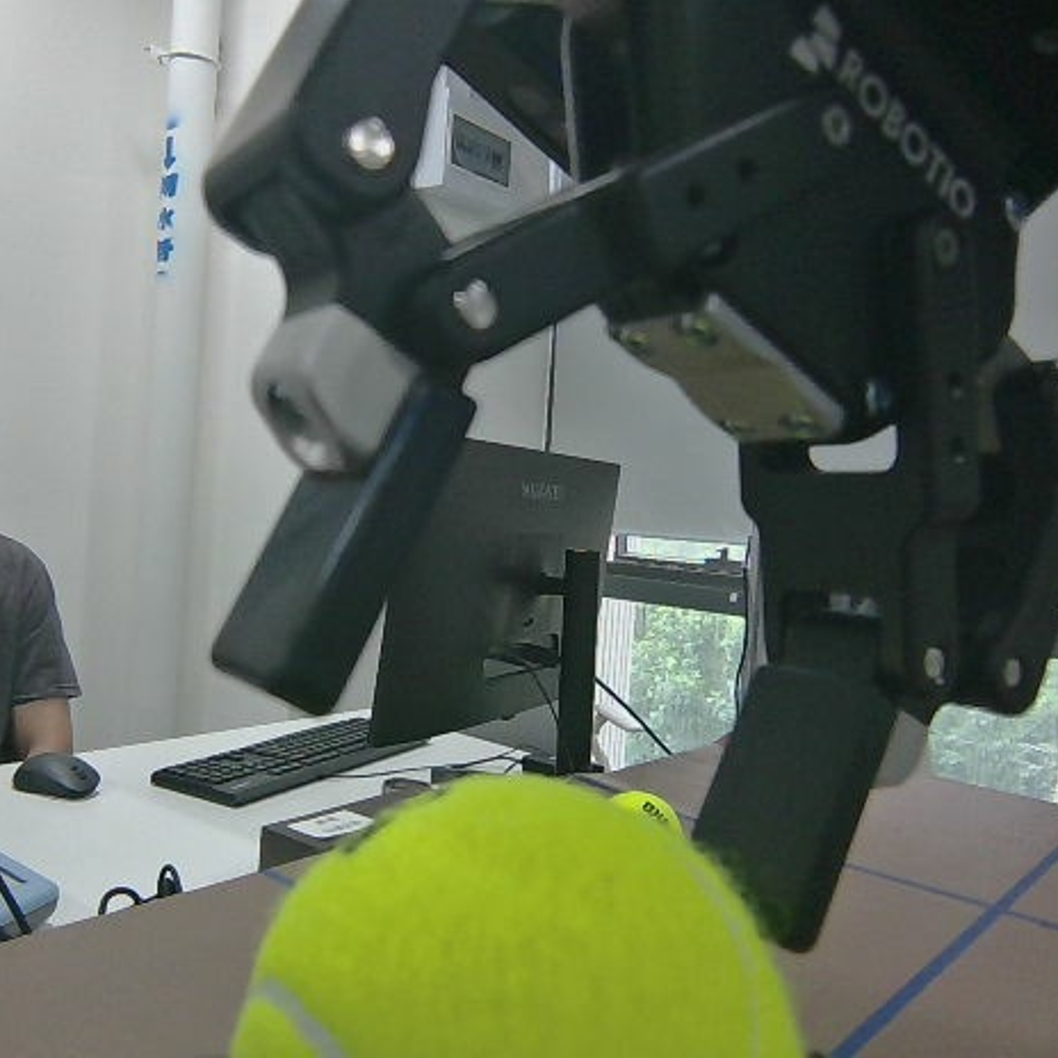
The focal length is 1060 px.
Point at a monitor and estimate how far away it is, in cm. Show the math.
Location: (489, 637)
Edges: (484, 721), (522, 447)
Span in the image = √((522 - 484)² + (721 - 447)²) = 277 px
Actual span ≈ 31.4 cm
Depth = focal length × actual span / span in the image = 1060 × 31.4 / 277 = 120.2 cm
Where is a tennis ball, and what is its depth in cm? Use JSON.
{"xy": [514, 920], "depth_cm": 11.4}
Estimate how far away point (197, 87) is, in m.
2.51
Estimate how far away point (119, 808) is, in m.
1.20
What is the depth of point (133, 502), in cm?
263.7
